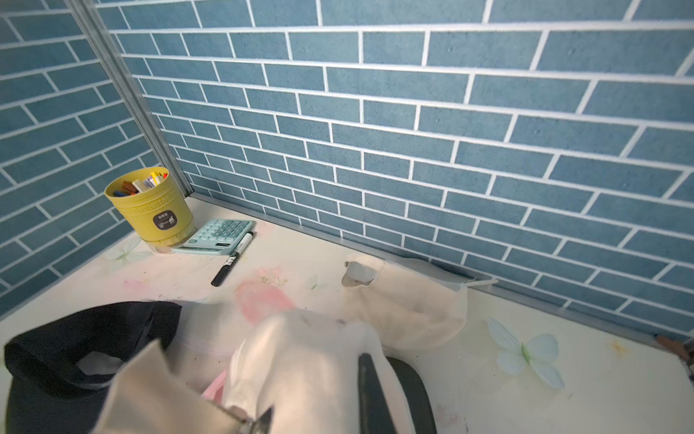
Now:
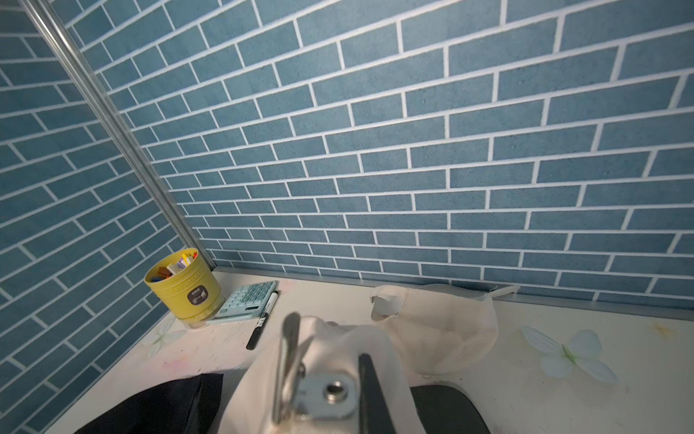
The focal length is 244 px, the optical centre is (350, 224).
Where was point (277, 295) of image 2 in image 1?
[251, 236]
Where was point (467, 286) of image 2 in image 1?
[445, 267]
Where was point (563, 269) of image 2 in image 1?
[545, 272]
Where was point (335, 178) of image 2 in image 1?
[331, 123]
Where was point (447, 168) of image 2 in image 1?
[456, 140]
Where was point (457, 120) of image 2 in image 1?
[482, 84]
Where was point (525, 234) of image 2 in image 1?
[519, 229]
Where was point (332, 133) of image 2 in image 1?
[335, 66]
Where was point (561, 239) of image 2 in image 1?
[553, 243]
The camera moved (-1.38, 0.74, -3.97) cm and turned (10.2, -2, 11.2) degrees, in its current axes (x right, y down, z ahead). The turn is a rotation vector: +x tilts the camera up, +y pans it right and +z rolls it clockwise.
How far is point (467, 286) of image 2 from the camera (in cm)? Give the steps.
In image 1: (445, 267)
Lens distortion: small
Corrected for the turn = (445, 267) rotated by (-10.2, 2, -11.2) degrees = (471, 293)
Parallax in y = 293 − 286 = 7 px, too small to triangulate
Depth ≈ 54.5 cm
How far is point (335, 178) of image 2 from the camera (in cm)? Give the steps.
In image 1: (331, 123)
Lens distortion: small
Corrected for the turn = (331, 123) rotated by (-10.2, 2, -11.2) degrees = (326, 175)
Parallax in x = 326 − 335 = -9 px, too small to triangulate
Depth ≈ 51.1 cm
